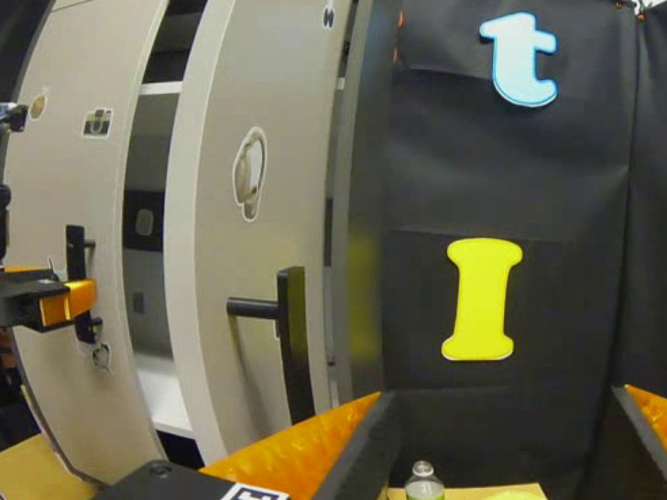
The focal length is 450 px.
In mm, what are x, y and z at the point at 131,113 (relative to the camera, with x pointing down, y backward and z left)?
(-136, -381, 213)

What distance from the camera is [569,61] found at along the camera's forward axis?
771mm

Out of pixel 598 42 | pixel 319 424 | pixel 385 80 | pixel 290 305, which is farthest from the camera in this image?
pixel 598 42

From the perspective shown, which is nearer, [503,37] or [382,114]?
[382,114]

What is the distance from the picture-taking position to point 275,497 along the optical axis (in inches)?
3.31

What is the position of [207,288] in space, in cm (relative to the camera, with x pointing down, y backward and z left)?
(1.8, -17.1, 5.2)

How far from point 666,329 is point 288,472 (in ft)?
2.86

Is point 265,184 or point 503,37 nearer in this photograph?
point 265,184

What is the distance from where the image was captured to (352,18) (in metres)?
0.38

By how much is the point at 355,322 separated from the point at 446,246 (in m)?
0.46

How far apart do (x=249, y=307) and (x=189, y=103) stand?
9.5 cm

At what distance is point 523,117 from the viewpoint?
0.79 metres

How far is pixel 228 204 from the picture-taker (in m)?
0.19

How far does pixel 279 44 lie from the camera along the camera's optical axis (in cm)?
21.8

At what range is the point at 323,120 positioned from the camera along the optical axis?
13.96 inches

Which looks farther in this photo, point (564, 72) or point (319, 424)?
point (564, 72)

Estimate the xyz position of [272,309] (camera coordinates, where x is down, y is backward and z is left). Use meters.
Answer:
(0.028, -0.181, 0.027)

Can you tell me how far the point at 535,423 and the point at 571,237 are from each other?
48.9 cm

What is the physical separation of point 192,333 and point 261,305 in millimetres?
35

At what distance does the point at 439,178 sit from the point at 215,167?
2.323 ft

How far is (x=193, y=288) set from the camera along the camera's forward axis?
16.2cm

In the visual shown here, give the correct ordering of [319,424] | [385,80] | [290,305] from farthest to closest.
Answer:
[385,80] → [290,305] → [319,424]

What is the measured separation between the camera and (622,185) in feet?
2.54
